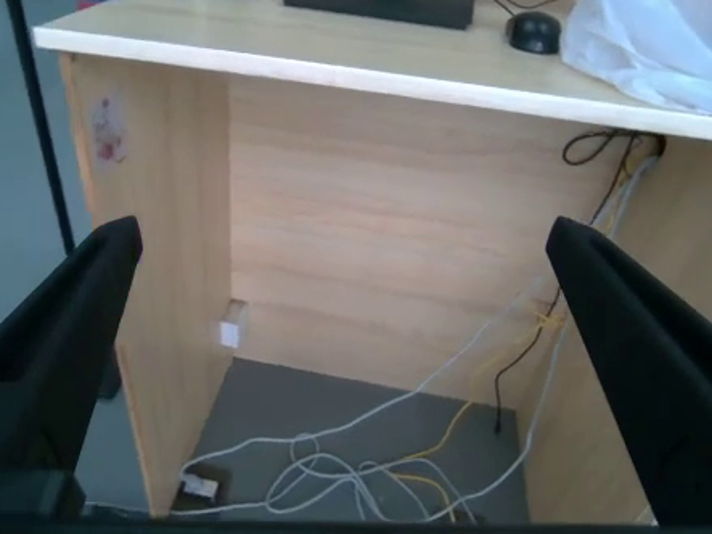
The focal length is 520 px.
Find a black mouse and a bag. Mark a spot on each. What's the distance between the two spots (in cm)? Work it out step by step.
Black mouse: pixel (532, 26), depth ≈ 52.6 cm
Bag: pixel (704, 49), depth ≈ 39.3 cm
Gap across the image ≈ 10.6 cm
Depth gap = 52.6 - 39.3 = 13.3 cm
Distance = sqrt(gap across the image^2 + depth gap^2) = sqrt(10.6^2 + 13.3^2) = 17.0 cm
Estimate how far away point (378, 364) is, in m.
1.267
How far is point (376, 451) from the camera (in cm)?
117.2
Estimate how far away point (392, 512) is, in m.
1.089
